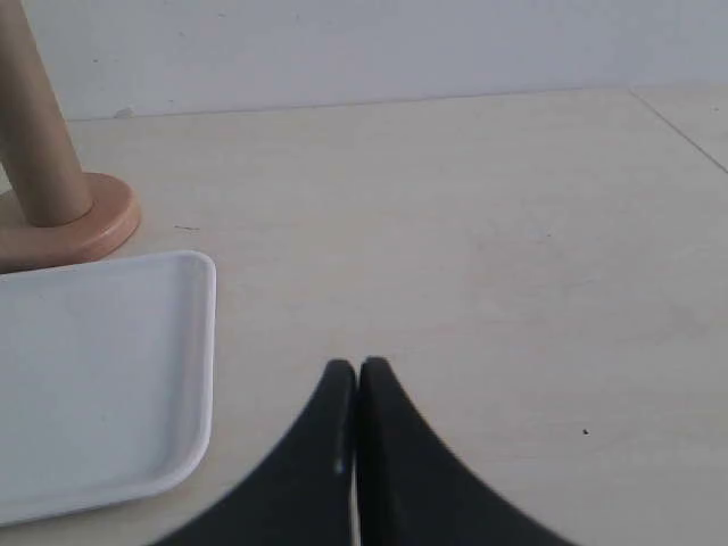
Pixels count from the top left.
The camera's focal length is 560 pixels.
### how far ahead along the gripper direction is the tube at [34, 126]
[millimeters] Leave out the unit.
287

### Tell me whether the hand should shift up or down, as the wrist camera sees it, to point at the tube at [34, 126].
up

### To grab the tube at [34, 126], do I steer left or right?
left

